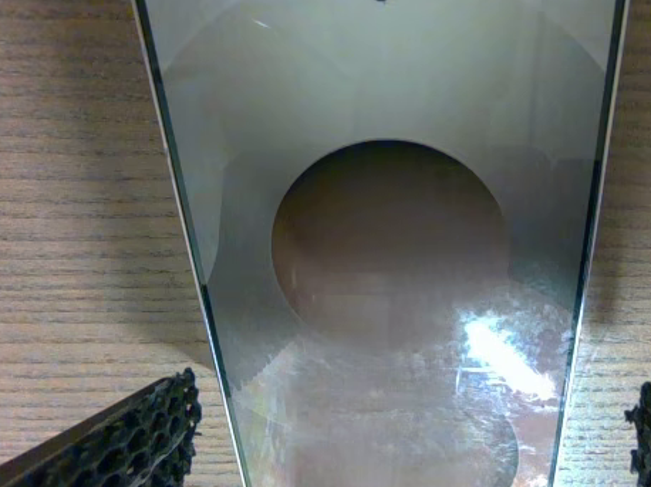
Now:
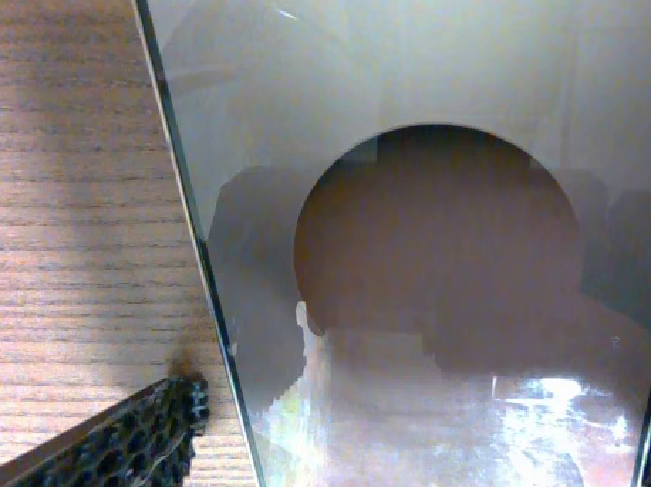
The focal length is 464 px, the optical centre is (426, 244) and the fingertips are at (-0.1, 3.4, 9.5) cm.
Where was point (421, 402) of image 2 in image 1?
[379, 371]
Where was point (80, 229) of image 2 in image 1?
[80, 221]
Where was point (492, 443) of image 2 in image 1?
[439, 407]
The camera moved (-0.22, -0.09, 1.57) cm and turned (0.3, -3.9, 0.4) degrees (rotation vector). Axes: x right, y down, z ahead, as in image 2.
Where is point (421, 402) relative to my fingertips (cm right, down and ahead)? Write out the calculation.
In image 1: (379, 371)
Lens distortion: small
Without the rotation = (379, 371) rotated by (-0.3, 3.9, -0.4) degrees = (412, 373)
Shift in y = 373 - 402 = -29 px
Pixels from centre = 373 - 244 = 129 px
Depth = (focal length * move down - pixels from centre * move ahead) / shift = (464 * (-0.09) - 129 * 1.57) / (-29) = (-41.76 - 202.53) / (-29) = -244.29 / (-29) = 8.4 cm
Right of the camera = (x - centre x) * depth / focal length = (421 - 426) * 8.4 / 464 = -0.1 cm
Down from the camera = (y - centre y) * depth / focal length = (402 - 244) * 8.4 / 464 = 2.9 cm
From the fingertips = (right, down, depth) - fingertips = (-0.1, 2.9, 8.4) - (-0.1, 3.4, 9.5) = (0.0, -0.5, -1.1) cm
Is that point where the fingertips would close? yes
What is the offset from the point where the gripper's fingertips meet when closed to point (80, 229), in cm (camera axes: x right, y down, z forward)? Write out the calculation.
In image 1: (80, 221)
Lens distortion: small
Without the rotation = (80, 221) rotated by (-0.3, 3.9, -0.4) degrees = (127, 227)
Shift in x = 127 - 80 = 47 px
Pixels from centre = 127 - 426 = -299 px
Depth = (focal length * move right - pixels from centre * move ahead) / shift = (464 * (-0.22) - (-299) * 1.57) / 47 = (-102.08 - (-469.43)) / 47 = 367.35 / 47 = 7.8 cm
Right of the camera = (x - centre x) * depth / focal length = (80 - 426) * 7.8 / 464 = -5.8 cm
Down from the camera = (y - centre y) * depth / focal length = (229 - 244) * 7.8 / 464 = -0.3 cm
From the fingertips = (right, down, depth) - fingertips = (-5.8, -0.3, 7.8) - (-0.1, 3.4, 9.5) = (-5.7, -3.7, -1.7) cm
Is that point where the fingertips would close? no
